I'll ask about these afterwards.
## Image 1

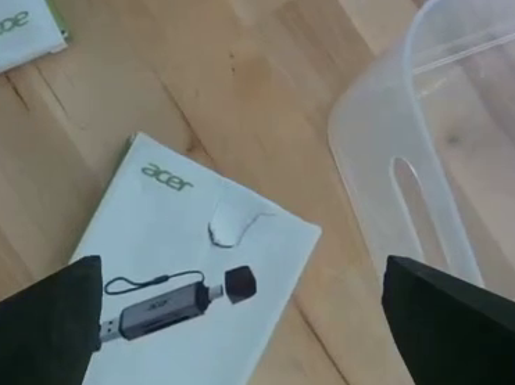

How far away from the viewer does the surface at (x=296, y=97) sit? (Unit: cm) Roughly 20.4cm.
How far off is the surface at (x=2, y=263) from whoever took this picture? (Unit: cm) Roughly 17.3cm.
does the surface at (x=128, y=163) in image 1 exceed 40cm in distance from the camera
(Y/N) N.
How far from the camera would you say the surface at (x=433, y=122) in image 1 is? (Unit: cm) Roughly 21.7cm.
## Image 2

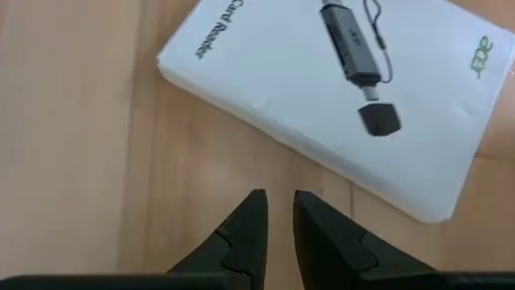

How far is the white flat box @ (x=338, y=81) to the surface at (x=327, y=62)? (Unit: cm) Roughly 0.8cm.
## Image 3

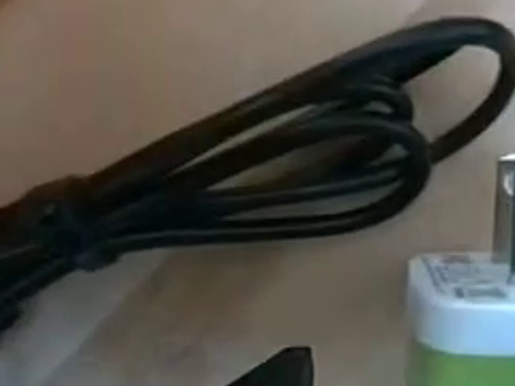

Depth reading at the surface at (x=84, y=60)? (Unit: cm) Roughly 12.0cm.
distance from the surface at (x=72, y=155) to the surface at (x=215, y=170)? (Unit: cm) Roughly 2.7cm.
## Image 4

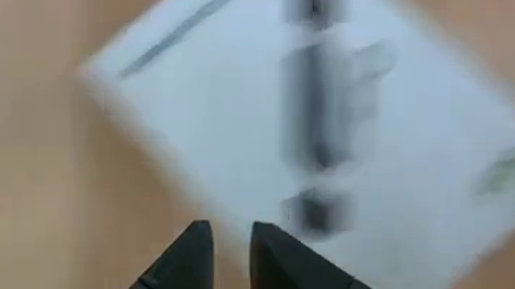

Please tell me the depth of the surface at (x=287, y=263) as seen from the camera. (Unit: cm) Roughly 8.4cm.
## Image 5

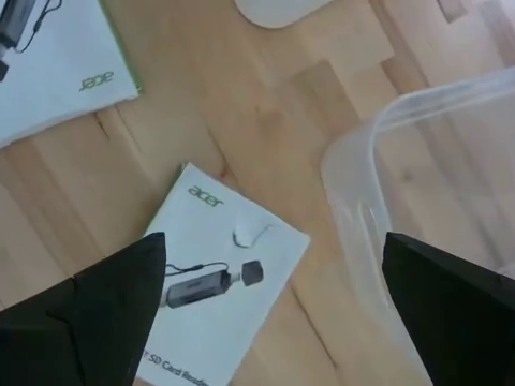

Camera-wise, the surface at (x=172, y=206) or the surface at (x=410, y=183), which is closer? The surface at (x=172, y=206).
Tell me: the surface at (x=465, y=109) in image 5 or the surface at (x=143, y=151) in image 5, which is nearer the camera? The surface at (x=143, y=151) in image 5.
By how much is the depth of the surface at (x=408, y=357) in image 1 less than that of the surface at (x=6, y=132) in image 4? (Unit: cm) 4.8cm.
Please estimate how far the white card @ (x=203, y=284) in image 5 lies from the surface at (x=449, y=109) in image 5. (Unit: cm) Roughly 19.6cm.
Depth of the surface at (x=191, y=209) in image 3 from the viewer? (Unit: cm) Roughly 11.0cm.
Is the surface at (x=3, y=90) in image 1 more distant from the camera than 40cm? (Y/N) N.
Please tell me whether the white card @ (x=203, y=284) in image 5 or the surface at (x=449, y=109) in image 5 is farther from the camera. The surface at (x=449, y=109) in image 5.
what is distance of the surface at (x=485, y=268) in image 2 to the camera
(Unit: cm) Roughly 11.5cm.
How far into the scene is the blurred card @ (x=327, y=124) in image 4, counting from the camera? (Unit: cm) Roughly 14.9cm.
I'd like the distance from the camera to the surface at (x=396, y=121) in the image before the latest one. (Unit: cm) Roughly 15.0cm.
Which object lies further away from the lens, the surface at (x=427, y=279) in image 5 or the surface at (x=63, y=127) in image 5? The surface at (x=63, y=127) in image 5.
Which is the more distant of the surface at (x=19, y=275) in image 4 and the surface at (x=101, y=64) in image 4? The surface at (x=101, y=64) in image 4.
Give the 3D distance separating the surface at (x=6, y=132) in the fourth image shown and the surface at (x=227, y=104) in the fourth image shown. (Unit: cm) Roughly 7.4cm.
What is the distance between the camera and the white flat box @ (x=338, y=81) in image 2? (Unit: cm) Roughly 11.9cm.
